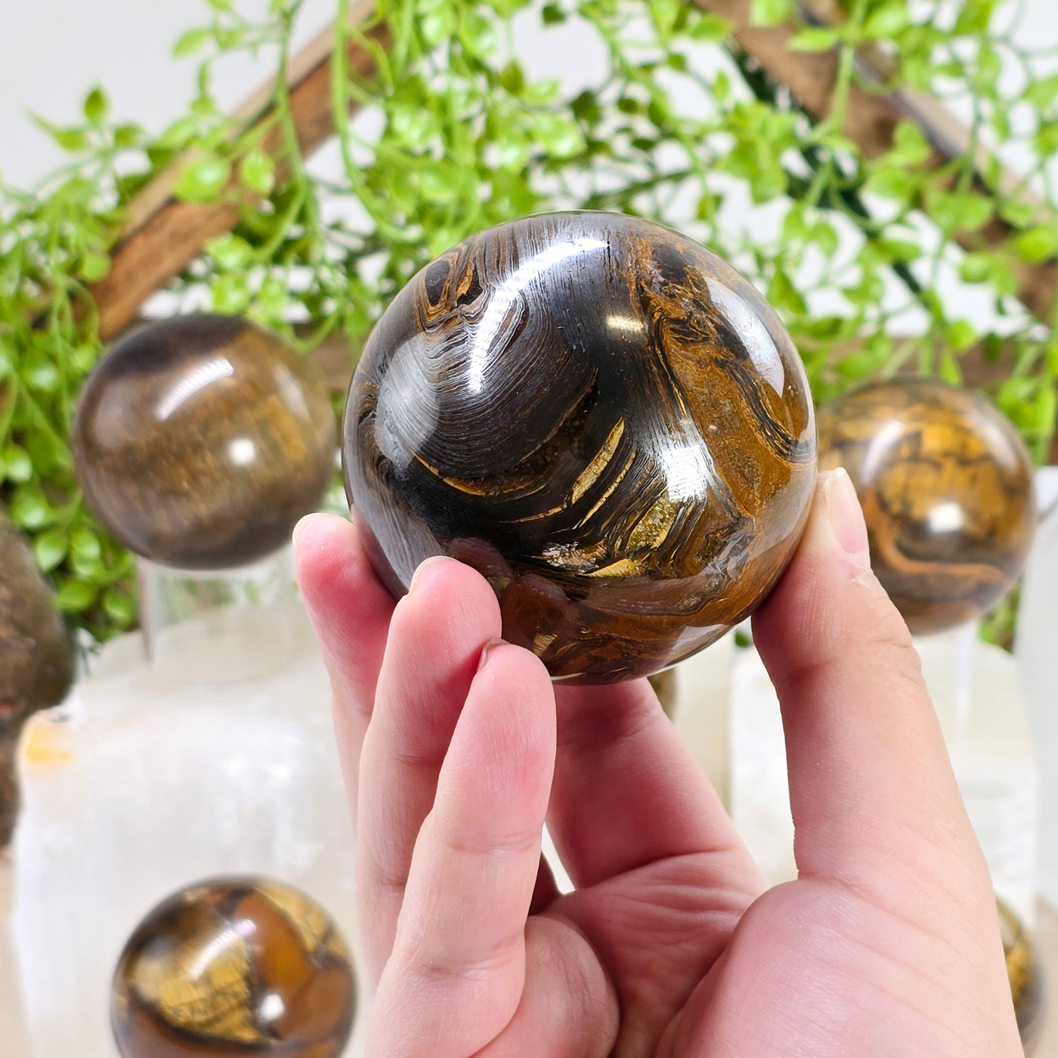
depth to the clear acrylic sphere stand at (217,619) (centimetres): 46.3
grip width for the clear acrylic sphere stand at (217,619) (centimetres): 4.0
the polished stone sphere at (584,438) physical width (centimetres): 6.1
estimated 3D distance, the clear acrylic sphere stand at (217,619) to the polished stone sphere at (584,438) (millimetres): 264
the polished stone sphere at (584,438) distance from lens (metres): 0.218
